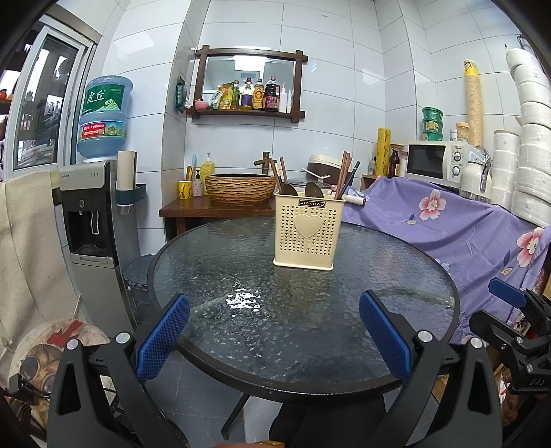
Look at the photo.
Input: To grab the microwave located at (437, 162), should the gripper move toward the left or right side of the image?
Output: right
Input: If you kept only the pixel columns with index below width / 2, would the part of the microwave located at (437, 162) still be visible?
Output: no
